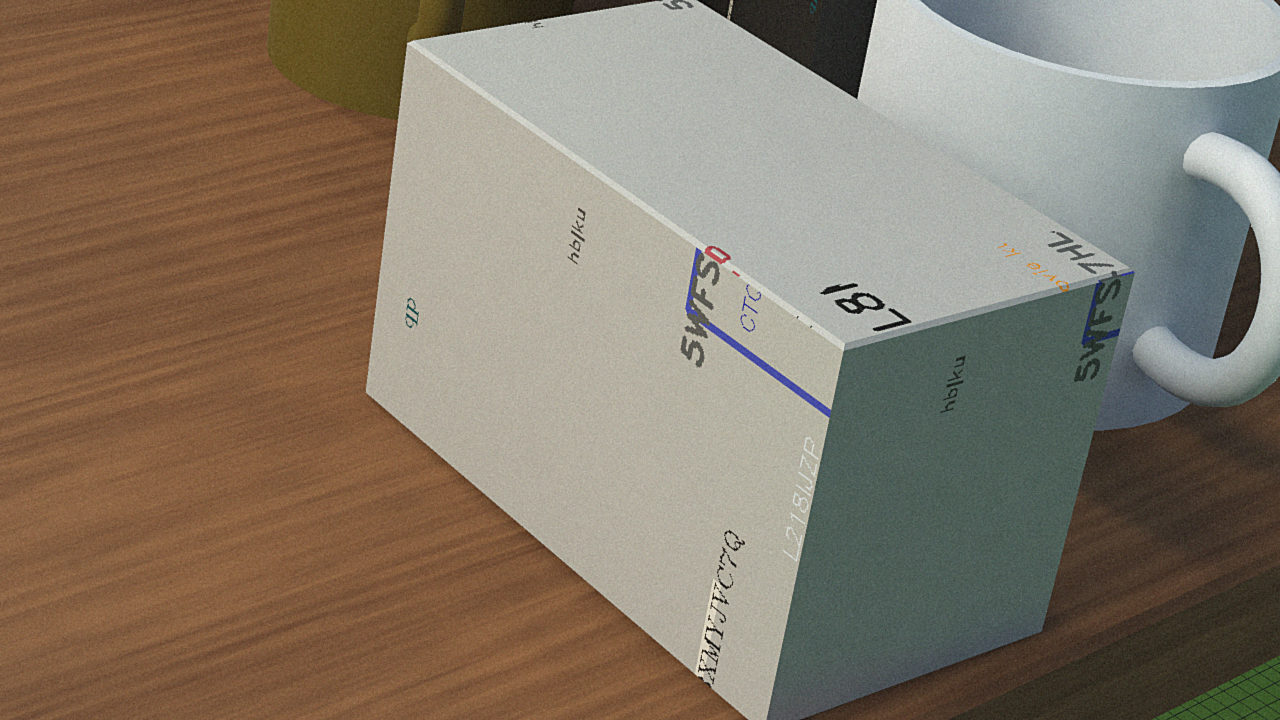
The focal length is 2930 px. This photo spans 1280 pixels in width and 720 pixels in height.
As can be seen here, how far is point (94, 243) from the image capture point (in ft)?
2.030

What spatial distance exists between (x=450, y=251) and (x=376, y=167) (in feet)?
0.422

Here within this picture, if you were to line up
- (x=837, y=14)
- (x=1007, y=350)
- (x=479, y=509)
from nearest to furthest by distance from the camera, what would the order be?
(x=1007, y=350) → (x=479, y=509) → (x=837, y=14)

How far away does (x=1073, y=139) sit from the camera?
0.578m

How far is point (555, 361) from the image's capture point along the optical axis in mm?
527

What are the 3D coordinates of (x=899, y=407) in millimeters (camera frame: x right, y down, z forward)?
(43, 8, 481)

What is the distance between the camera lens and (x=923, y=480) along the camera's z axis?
495mm

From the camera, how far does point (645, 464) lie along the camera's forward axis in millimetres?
512

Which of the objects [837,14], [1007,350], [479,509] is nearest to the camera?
[1007,350]

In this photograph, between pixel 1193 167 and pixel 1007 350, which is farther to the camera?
pixel 1193 167

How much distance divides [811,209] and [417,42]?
0.284ft

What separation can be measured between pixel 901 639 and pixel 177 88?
0.858 ft

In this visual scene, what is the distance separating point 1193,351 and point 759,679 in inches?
5.80

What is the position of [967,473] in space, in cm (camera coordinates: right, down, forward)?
(5.6, 1.9, 50.2)

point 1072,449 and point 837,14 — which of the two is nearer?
point 1072,449

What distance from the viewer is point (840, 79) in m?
0.667

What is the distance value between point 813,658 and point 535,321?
0.081 meters

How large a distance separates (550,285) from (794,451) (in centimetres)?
6.7

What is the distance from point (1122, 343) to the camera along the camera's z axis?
1.977ft

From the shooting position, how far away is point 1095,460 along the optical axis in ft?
1.974

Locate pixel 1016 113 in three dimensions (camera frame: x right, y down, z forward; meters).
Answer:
(0.074, -0.049, 0.580)

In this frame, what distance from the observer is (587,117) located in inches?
20.67
